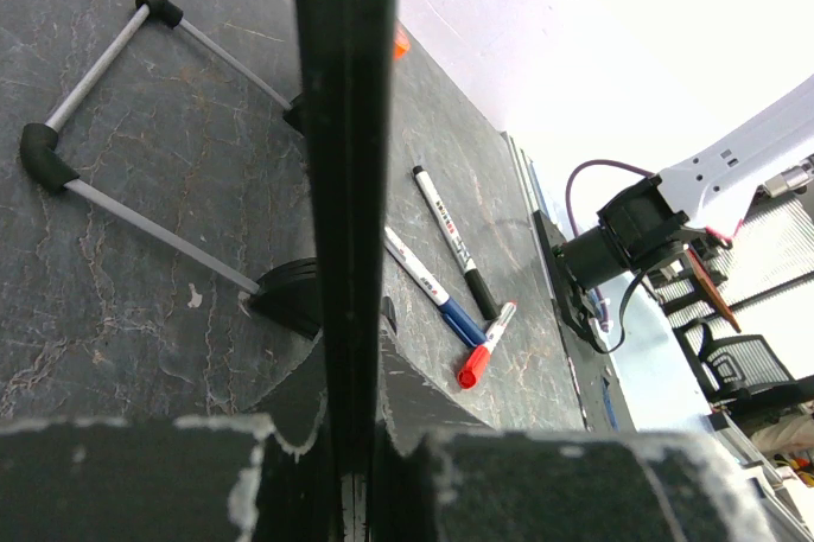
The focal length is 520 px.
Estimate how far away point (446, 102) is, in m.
0.653
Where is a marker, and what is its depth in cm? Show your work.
Pixel: (475, 281)
Endpoints: (418, 166), (494, 318)
Apparent span = √((494 - 418)² + (318 - 166)²) = 170 px
Actual span ≈ 13.9 cm
Distance = focal length × actual span / apparent span = 520 × 13.9 / 170 = 42.5 cm
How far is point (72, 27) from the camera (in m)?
0.226
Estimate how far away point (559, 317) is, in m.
0.534
